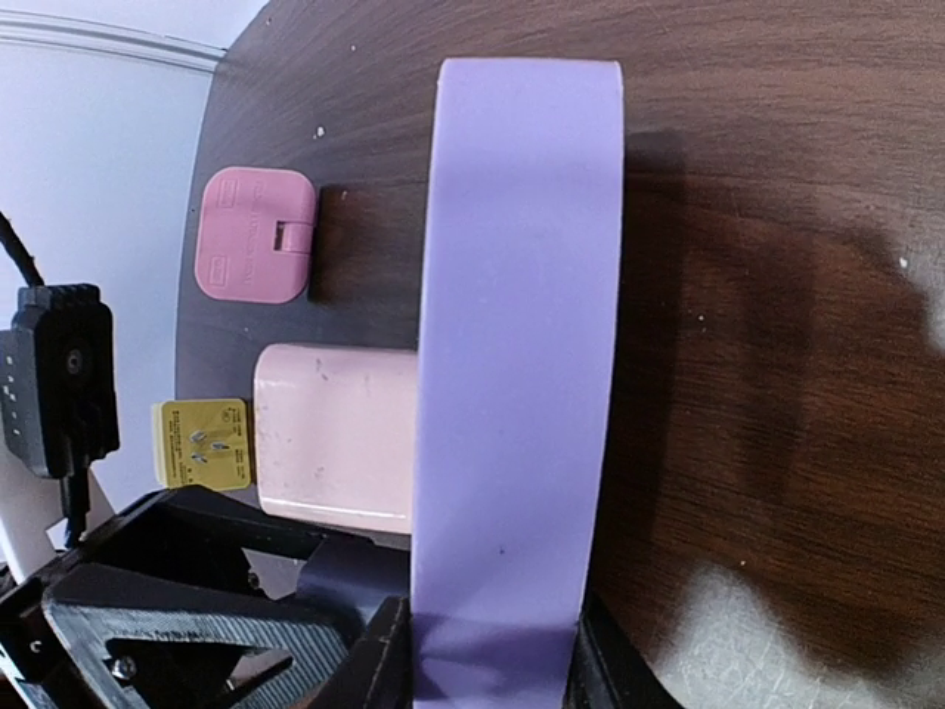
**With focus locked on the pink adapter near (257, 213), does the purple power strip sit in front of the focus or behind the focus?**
In front of the focus

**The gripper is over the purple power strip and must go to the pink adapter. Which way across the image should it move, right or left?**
Left

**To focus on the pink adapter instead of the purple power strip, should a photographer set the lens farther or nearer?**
Farther

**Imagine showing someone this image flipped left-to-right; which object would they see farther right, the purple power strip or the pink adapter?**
The pink adapter

